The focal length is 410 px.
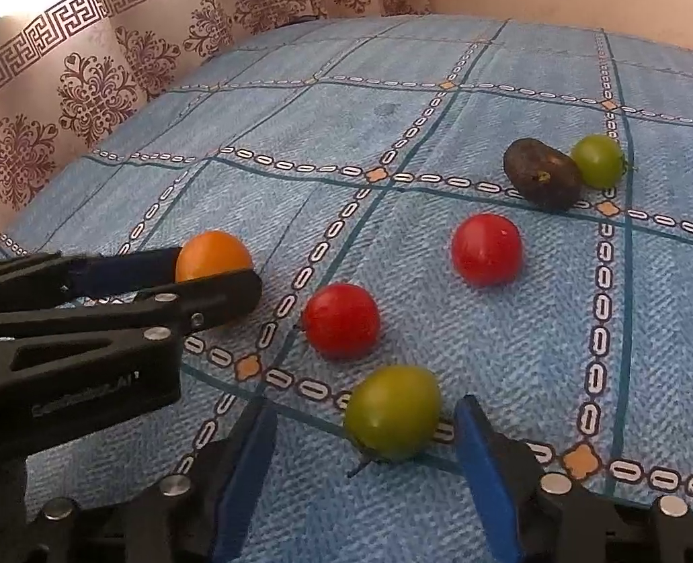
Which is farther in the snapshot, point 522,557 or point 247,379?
point 247,379

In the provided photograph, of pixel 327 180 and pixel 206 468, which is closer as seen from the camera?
pixel 206 468

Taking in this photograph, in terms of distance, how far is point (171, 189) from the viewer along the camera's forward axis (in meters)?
0.26

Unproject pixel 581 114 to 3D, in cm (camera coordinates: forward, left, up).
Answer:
(23.2, -15.9, 11.6)

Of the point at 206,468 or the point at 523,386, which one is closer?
the point at 206,468

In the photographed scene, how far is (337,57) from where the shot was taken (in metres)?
0.37

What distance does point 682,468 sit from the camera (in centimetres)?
8.9

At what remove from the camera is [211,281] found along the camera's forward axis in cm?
14.1

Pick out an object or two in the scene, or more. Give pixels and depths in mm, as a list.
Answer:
- orange fruit (212,256): 165 mm
- green fruit (394,411): 110 mm
- dark brown fruit (543,175): 165 mm

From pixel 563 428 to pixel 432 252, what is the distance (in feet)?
0.31

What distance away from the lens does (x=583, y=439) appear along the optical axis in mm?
108

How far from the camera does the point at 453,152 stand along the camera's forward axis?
22.6 cm

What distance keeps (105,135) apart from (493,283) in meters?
0.49

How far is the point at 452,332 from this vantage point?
14.9 centimetres

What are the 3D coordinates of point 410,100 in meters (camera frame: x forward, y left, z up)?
(0.285, -0.047, 0.136)

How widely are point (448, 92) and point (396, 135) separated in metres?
0.07

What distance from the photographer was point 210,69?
1.497 ft
